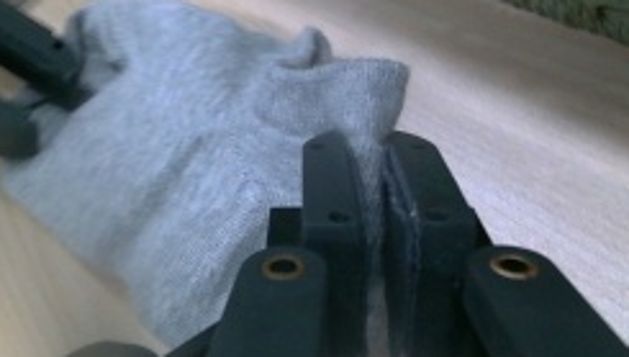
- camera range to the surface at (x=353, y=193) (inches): 3.3
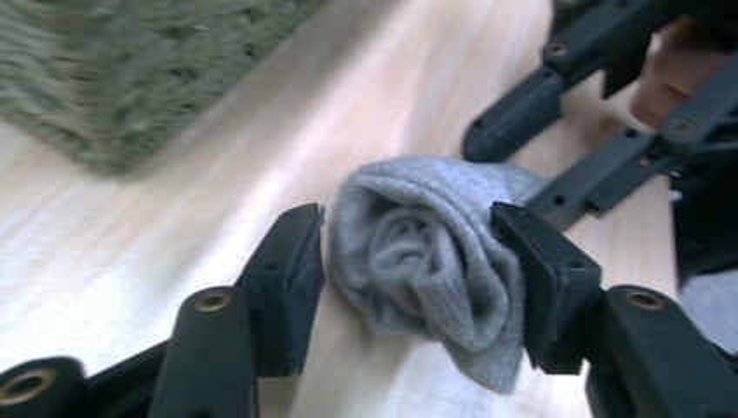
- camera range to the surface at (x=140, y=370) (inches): 2.3
